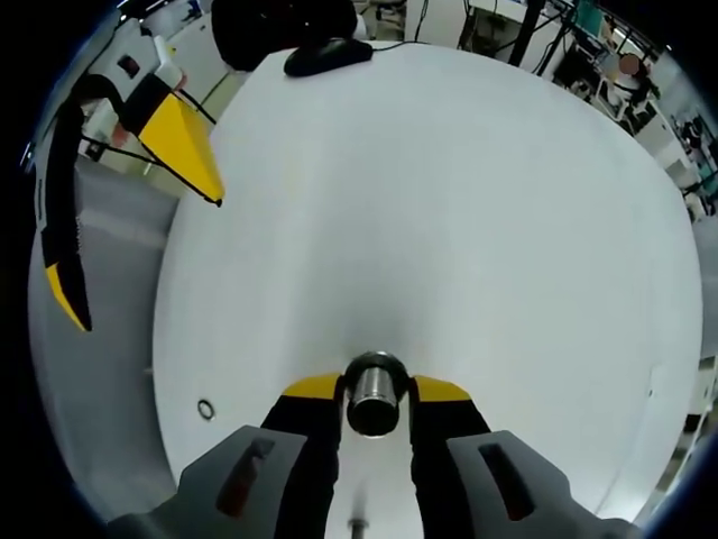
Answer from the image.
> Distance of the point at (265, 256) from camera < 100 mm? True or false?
false
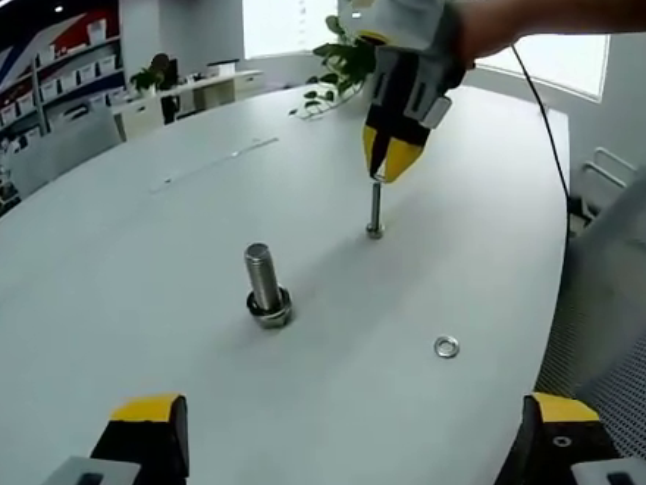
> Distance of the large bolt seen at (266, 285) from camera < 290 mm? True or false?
true
